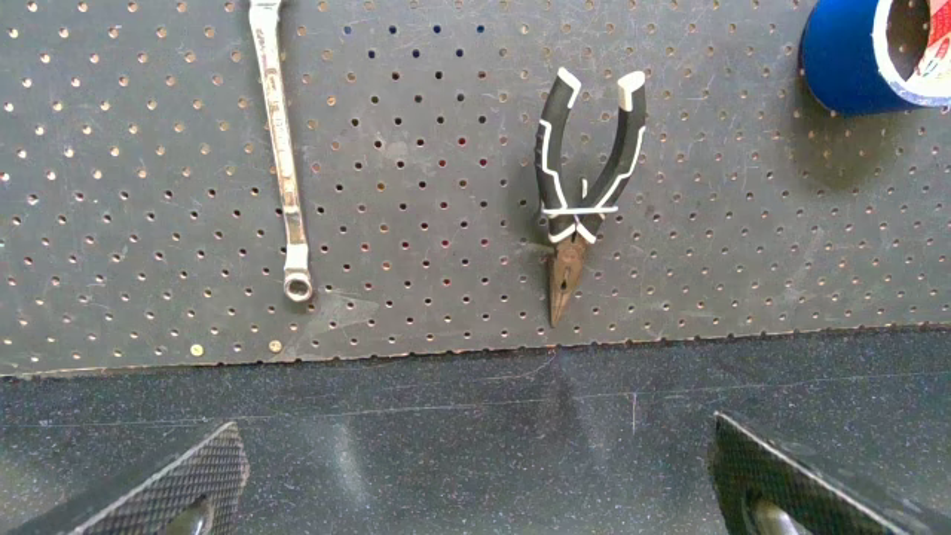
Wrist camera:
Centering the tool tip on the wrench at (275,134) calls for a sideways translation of 5 inches left.
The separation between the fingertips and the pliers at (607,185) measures 8 inches.
